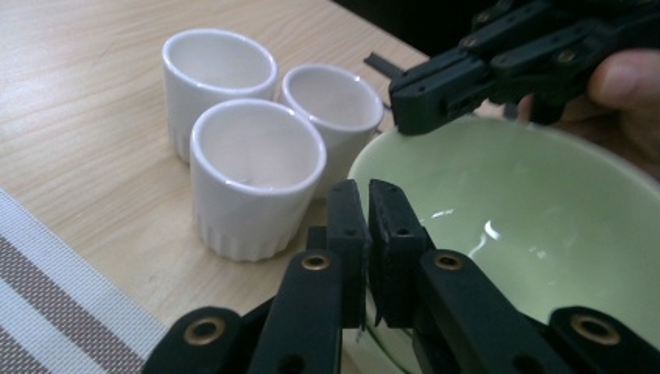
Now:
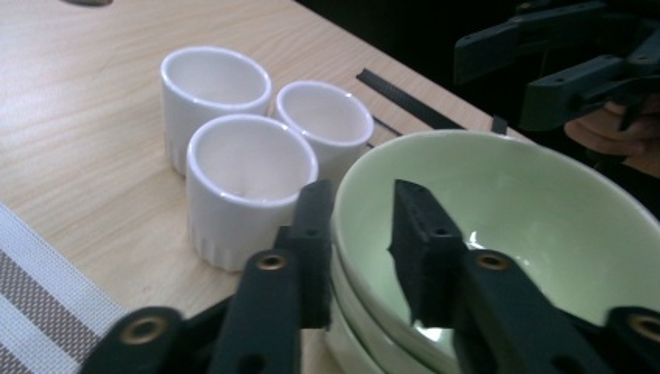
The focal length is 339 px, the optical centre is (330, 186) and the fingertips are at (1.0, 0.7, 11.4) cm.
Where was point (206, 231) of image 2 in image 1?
[212, 220]
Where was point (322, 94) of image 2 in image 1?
[330, 78]
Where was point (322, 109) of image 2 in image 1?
[330, 94]
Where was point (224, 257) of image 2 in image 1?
[231, 246]
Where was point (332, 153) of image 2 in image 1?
[340, 138]
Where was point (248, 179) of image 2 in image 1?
[254, 167]
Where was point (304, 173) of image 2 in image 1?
[312, 159]
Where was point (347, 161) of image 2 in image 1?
[356, 146]
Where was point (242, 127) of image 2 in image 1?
[247, 112]
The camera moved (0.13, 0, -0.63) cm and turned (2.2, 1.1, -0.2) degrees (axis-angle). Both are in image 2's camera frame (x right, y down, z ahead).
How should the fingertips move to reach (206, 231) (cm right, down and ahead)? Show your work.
In image 1: (212, 220)
Lens distortion: small
With the camera's turn undone = (212, 220) rotated by (-2.2, -1.1, 0.2) degrees = (204, 233)
Shift in x = 204 - 206 = -2 px, too small to triangulate
Estimated depth: about 16.9 cm
Right of the camera = (x - centre x) * depth / focal length = (206 - 330) * 16.9 / 339 = -6.2 cm
Down from the camera = (y - centre y) * depth / focal length = (231 - 186) * 16.9 / 339 = 2.2 cm
Offset = (right, down, depth) - fingertips = (-6.2, 2.2, 16.9) - (1.0, 0.7, 11.4) = (-7.2, 1.5, 5.5) cm
Between the fingers? no
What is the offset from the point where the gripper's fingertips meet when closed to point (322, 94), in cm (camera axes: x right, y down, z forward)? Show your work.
In image 1: (330, 78)
Lens distortion: small
With the camera's turn undone = (330, 78) rotated by (-2.2, -1.1, 0.2) degrees = (324, 92)
Shift in x = 324 - 322 = 2 px, too small to triangulate
Estimated depth: about 23.1 cm
Right of the camera = (x - centre x) * depth / focal length = (322 - 330) * 23.1 / 339 = -0.5 cm
Down from the camera = (y - centre y) * depth / focal length = (94 - 186) * 23.1 / 339 = -6.3 cm
Offset = (right, down, depth) - fingertips = (-0.5, -6.3, 23.1) - (1.0, 0.7, 11.4) = (-1.5, -7.0, 11.7) cm
Between the fingers? no
